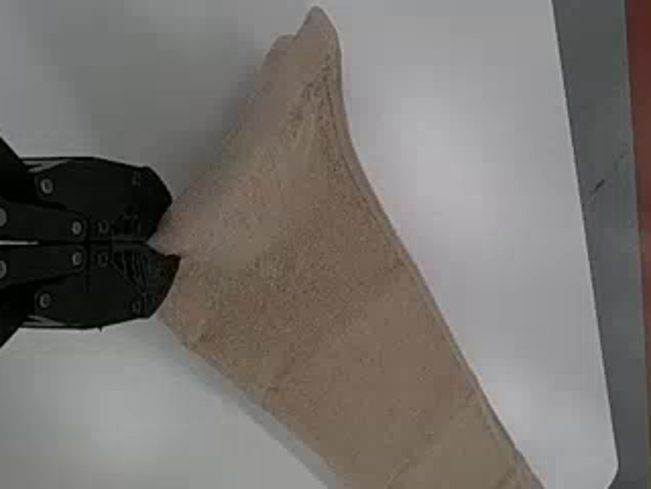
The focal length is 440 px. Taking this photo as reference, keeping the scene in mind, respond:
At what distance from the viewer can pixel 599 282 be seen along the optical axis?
7.452ft

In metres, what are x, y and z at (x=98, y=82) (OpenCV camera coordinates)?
(-0.119, -0.085, 0.230)

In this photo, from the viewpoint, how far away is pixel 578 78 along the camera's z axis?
1712mm

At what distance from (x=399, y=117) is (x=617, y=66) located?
2.002 m

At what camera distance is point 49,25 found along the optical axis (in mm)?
213

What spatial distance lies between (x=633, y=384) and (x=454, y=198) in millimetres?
3379

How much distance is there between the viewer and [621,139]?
78.65 inches

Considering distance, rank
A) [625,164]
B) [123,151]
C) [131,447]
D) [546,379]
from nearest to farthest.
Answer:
1. [123,151]
2. [131,447]
3. [546,379]
4. [625,164]

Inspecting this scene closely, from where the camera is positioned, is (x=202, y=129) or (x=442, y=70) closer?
(x=202, y=129)

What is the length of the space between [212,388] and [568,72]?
184.6 cm

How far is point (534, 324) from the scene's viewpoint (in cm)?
51.2

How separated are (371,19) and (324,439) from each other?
333 mm

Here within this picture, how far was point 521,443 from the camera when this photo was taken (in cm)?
58.3

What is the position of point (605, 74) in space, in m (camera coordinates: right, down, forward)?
(1.155, -0.702, 1.792)

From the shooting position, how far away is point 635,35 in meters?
1.830

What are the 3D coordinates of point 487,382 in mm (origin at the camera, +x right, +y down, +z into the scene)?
(184, 156, 498)

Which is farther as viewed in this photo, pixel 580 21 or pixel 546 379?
pixel 580 21

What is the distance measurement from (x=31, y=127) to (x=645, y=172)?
268.4 centimetres

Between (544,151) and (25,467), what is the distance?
1.632 ft

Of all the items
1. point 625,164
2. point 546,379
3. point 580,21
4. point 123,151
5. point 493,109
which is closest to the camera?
point 123,151

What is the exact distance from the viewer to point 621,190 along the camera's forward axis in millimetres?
2131

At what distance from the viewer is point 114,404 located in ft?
0.979
